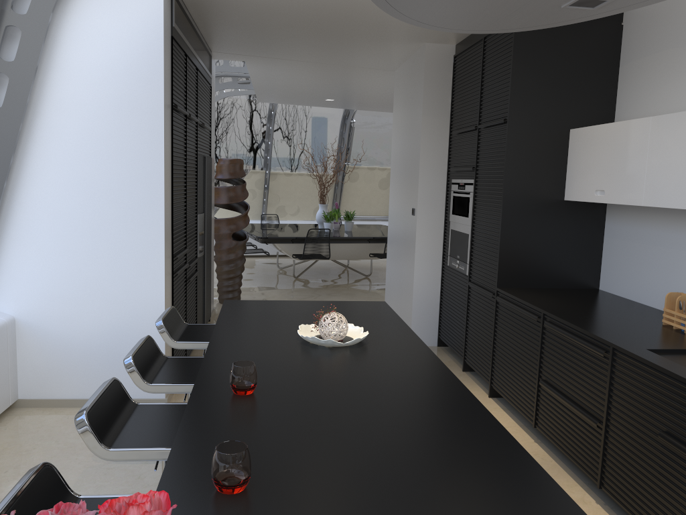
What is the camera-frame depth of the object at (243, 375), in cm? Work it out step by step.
Edges: (243, 360), (243, 395)
Real span across the view ≈ 12.3 cm
Span in the image = 395 - 360 = 35 px
Focal length ≈ 590 px
Depth = focal length × real span / span in the image = 590 × 12.3 / 35 = 207.3 cm
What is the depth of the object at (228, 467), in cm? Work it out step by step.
Edges: (231, 440), (231, 494)
Real span across the view ≈ 13.0 cm
Span in the image = 494 - 440 = 54 px
Depth = focal length × real span / span in the image = 590 × 13.0 / 54 = 142.0 cm
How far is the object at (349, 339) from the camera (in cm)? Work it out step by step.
Edges: (297, 333), (369, 332)
Real span across the view ≈ 34.0 cm
Span in the image = √((369 - 297)² + (333 - 332)²) = 72 px
Depth = focal length × real span / span in the image = 590 × 34.0 / 72 = 278.6 cm
